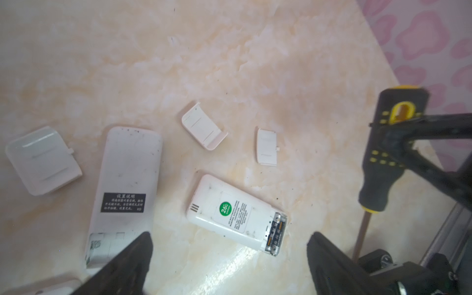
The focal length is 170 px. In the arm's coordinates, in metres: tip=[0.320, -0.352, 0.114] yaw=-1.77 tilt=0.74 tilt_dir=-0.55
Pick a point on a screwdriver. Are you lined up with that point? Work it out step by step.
Screwdriver: at (402, 102)
Going straight down, the gripper lands at: (201, 216)
Gap right in the picture ≈ 0.113 m
Gap up in the picture ≈ 0.080 m
Picture right, in the arm's axes = (cos(yaw), sin(yaw)) = (cos(-1.77), sin(-1.77)) = (-0.198, -0.980)
Picture up, in the arm's axes = (-sin(yaw), cos(yaw)) = (0.980, -0.198)
Move = gap right × picture right + gap up × picture up = 0.113 × (-0.198, -0.980) + 0.080 × (0.980, -0.198) = (0.056, -0.127) m
Target = tip + move = (0.320, -0.352) + (0.056, -0.127) = (0.376, -0.479) m
Distance to move = √(0.056² + (-0.127)²) = 0.139 m
Lined up (within 0.02 m)? 0.139 ≥ 0.02, so no
